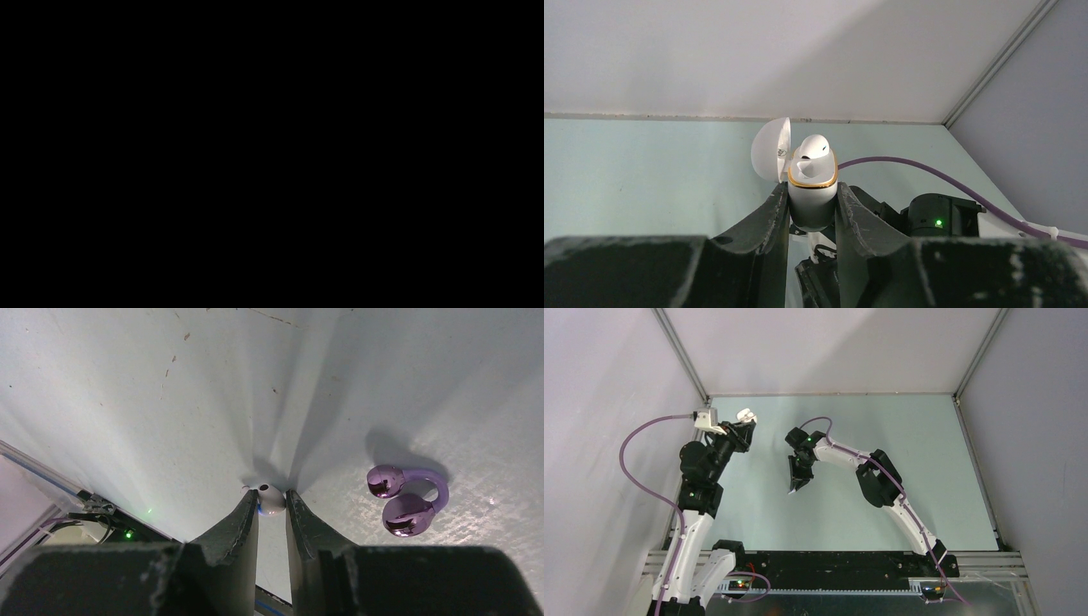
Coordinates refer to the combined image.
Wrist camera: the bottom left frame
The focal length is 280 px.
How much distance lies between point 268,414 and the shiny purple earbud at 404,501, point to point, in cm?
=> 6.2
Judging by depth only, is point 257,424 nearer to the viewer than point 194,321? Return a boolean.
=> False
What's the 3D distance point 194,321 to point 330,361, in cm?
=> 5.0
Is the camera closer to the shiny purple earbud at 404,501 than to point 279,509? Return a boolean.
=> True
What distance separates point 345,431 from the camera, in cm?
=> 10.1
